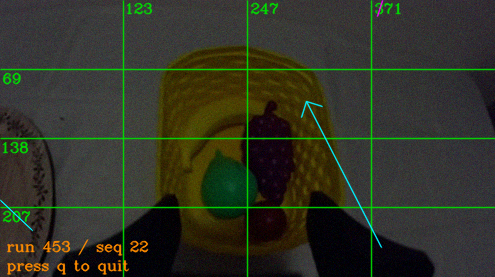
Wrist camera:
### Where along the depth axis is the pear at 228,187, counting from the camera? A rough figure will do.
289 mm

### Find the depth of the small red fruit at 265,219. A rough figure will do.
304 mm

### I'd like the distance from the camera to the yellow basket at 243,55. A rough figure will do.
321 mm

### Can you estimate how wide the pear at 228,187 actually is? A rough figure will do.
61 mm

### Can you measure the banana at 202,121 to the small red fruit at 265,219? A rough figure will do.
136 mm

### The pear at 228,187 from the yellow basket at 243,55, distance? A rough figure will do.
150 mm

